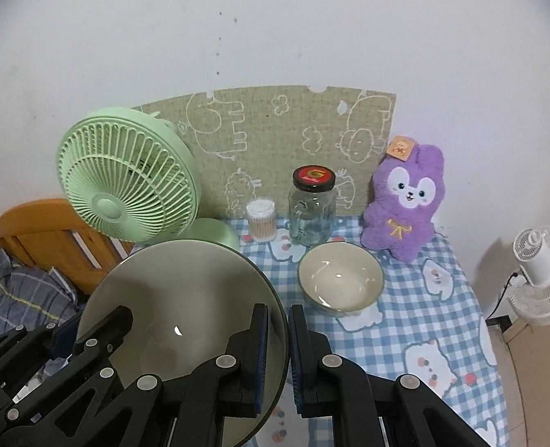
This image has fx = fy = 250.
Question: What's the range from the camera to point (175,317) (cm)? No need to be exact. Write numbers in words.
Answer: fifteen centimetres

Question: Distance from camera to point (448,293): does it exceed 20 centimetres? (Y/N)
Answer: Y

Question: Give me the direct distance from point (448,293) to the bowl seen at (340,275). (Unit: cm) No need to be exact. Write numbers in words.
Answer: twenty-one centimetres

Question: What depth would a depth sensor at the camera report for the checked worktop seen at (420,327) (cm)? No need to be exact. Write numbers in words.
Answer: thirty-three centimetres

